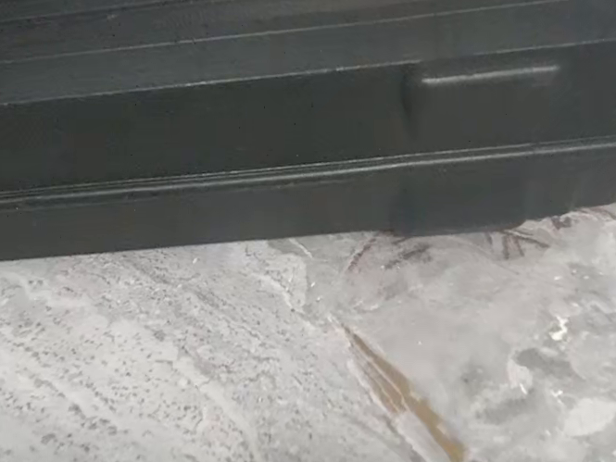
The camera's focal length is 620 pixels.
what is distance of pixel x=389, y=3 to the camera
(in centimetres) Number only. 16.7
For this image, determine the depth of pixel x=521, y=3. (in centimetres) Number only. 16.3
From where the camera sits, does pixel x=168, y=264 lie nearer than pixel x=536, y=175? Nope.
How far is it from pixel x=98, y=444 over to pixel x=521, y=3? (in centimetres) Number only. 15.7
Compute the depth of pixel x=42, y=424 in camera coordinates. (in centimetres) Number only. 17.3
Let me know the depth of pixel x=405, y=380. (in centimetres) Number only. 18.2
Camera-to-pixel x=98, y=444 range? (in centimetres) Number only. 16.9
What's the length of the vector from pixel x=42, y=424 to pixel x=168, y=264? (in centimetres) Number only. 6.2
